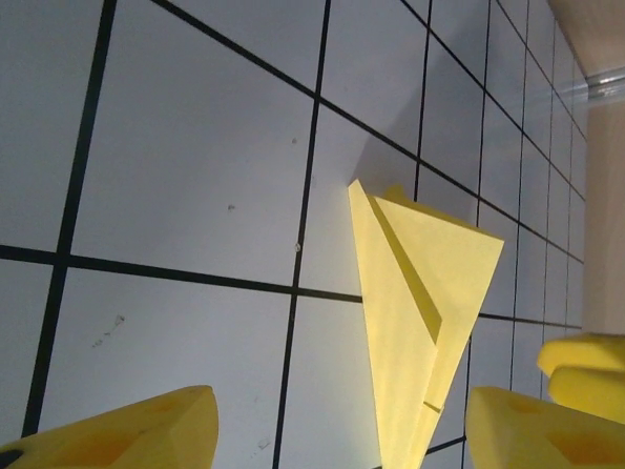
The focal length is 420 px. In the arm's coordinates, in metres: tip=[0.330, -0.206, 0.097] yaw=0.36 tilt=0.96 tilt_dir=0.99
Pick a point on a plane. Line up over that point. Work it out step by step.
Plane: pixel (415, 315)
Spot straight below the gripper: (156, 355)
Gap right in the image ~ 0.126 m
Gap up in the image ~ 0.007 m
Image right, in the arm's axes = (cos(yaw), sin(yaw)) = (cos(0.36), sin(0.36)) = (0.936, 0.352)
Image up, in the arm's axes = (-sin(yaw), cos(yaw)) = (-0.352, 0.936)
Move = gap right * image right + gap up * image up = 0.126 * (0.936, 0.352) + 0.007 * (-0.352, 0.936) = (0.115, 0.051) m
Target = tip + move = (0.330, -0.206) + (0.115, 0.051) = (0.445, -0.155) m
Distance to move = sqrt(0.115**2 + 0.051**2) = 0.126 m
Lined up before moving (within 0.02 m)? 0.126 >= 0.02, so no
